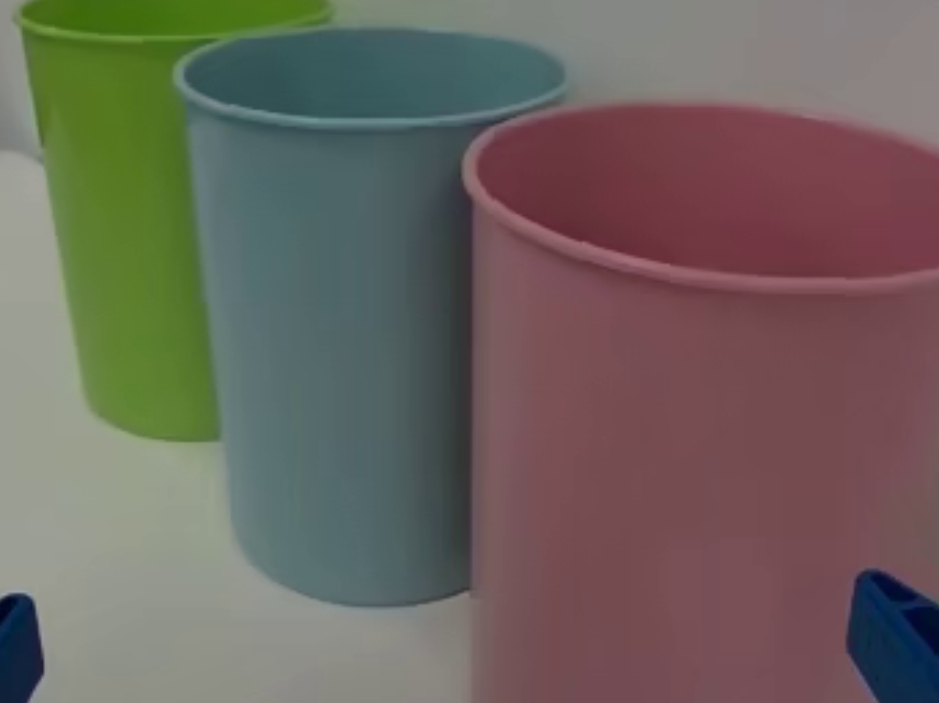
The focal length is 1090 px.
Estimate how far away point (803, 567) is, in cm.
30.3
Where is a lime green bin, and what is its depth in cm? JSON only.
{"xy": [108, 116], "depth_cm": 50.6}
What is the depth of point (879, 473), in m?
0.294
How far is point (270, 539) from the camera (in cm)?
47.8
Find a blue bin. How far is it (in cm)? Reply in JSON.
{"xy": [333, 212], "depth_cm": 38.9}
